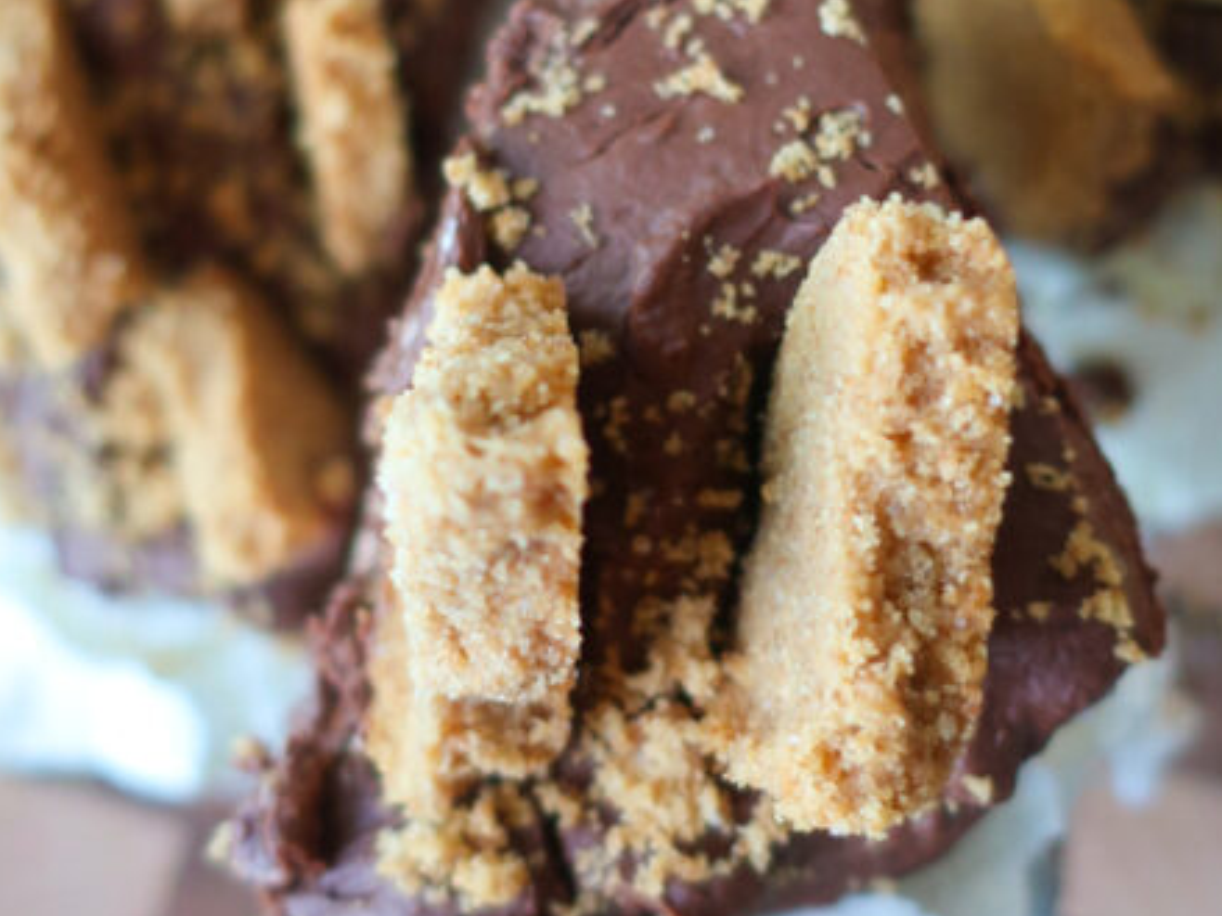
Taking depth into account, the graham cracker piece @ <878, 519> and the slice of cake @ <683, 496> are 2.6 centimetres apart.
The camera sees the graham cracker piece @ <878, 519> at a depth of 22.7 centimetres.
